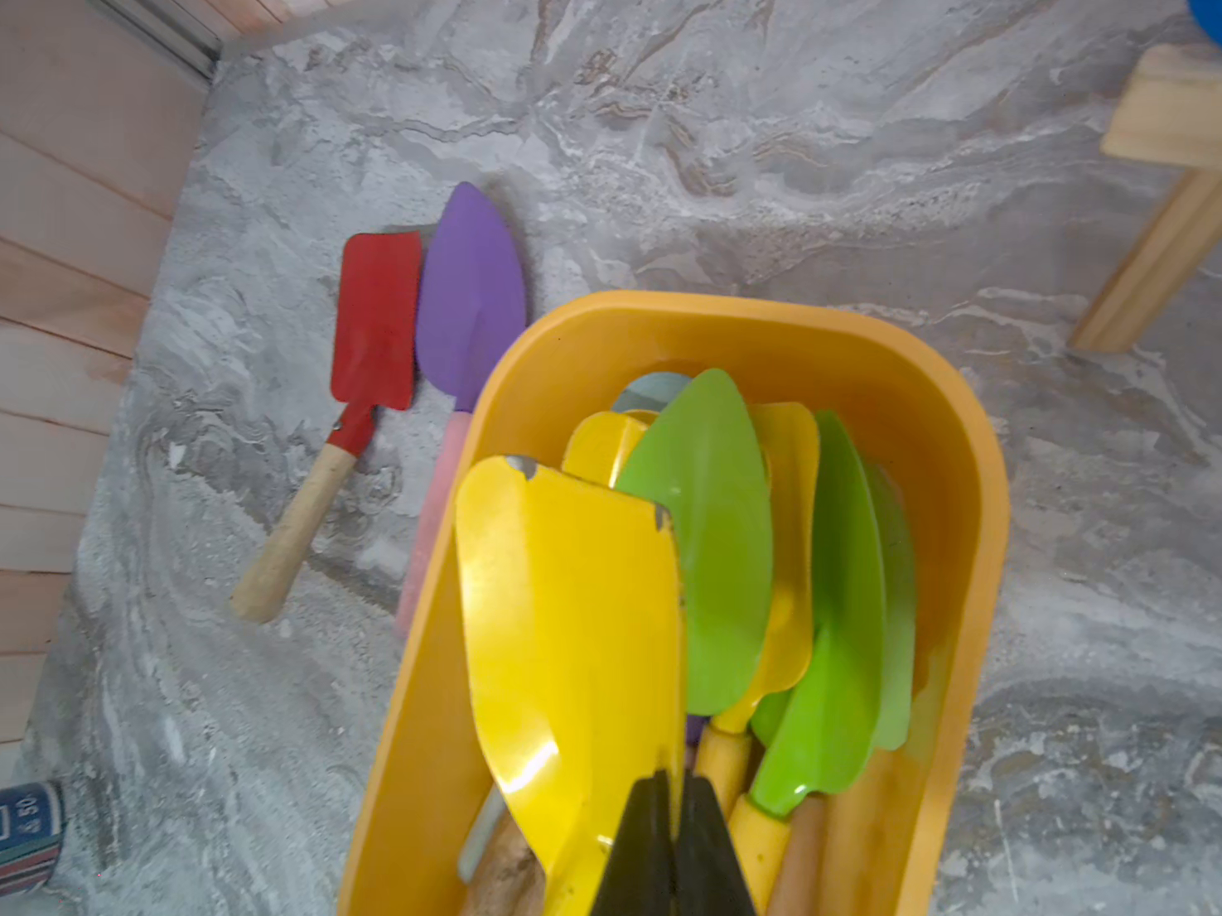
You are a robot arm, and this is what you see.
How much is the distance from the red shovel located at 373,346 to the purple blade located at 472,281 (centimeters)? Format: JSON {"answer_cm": 7}
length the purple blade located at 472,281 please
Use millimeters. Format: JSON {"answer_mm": 102}
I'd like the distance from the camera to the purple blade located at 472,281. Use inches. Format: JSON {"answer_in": 11}
